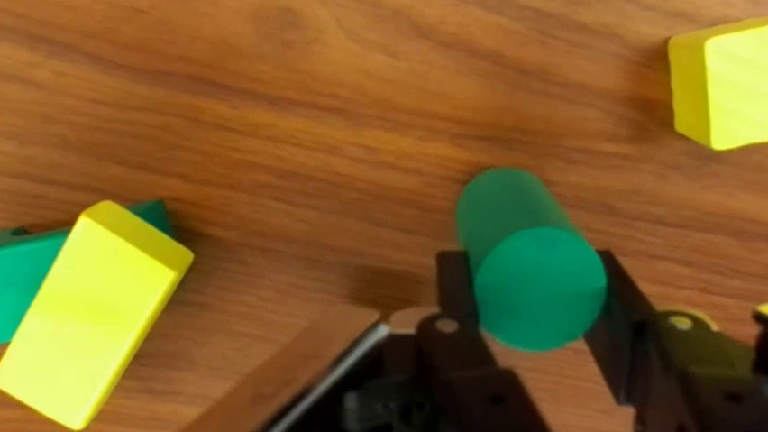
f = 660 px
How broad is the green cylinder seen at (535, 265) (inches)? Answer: Approximately 1.0 inches.
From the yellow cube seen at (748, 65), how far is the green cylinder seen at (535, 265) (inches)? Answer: Around 2.9 inches, point to point.
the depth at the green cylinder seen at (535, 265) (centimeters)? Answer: The camera is 14.8 centimeters from the green cylinder seen at (535, 265).
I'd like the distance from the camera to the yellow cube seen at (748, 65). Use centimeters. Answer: About 16.1 centimeters from the camera.
